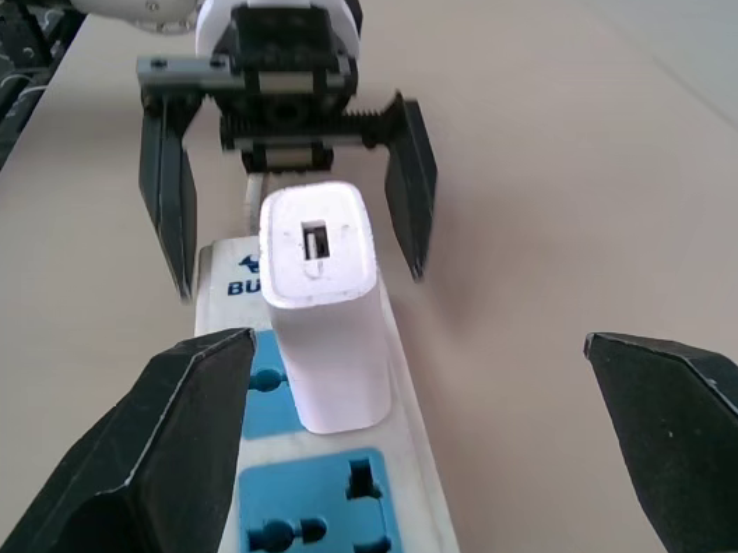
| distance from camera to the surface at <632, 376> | 8.7 centimeters |
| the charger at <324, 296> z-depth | 11.5 centimeters |
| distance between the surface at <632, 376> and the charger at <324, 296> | 6.0 centimeters |
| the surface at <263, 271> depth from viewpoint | 12.1 centimeters |
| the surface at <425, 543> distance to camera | 11.8 centimeters |
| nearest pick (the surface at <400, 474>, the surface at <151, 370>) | The surface at <151, 370> |
